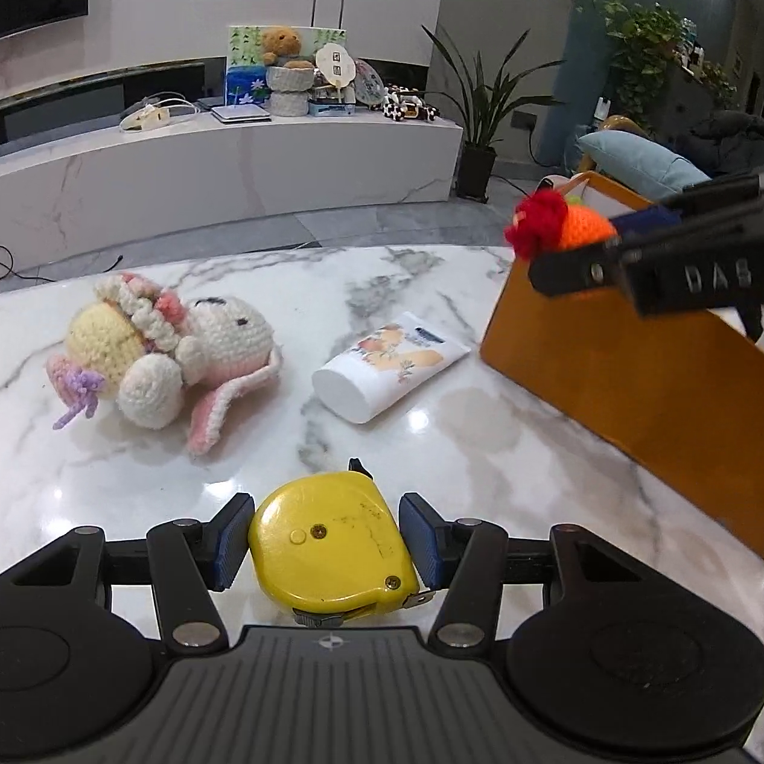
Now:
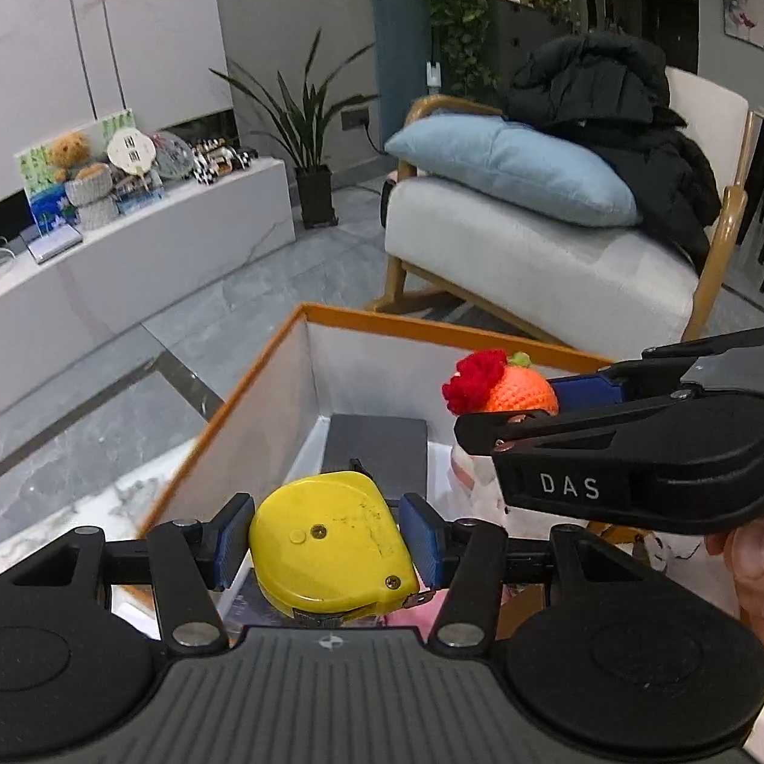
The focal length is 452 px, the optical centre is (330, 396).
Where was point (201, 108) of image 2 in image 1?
[402, 56]
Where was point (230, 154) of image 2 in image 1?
[419, 102]
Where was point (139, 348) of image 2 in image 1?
[290, 232]
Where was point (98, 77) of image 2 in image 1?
out of view
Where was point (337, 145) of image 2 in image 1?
[502, 137]
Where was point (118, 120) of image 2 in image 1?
[331, 35]
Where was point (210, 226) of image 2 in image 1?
[384, 156]
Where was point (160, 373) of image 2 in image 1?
hidden
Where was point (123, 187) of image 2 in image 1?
[319, 92]
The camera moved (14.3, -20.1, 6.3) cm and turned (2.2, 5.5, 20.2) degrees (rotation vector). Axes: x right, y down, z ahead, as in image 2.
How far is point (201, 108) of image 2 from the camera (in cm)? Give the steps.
Match in image 1: (402, 56)
Lens distortion: too large to triangulate
Estimated depth ≈ 124.5 cm
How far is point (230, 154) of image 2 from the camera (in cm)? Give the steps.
Match in image 1: (419, 102)
Lens distortion: too large to triangulate
Estimated depth ≈ 124.4 cm
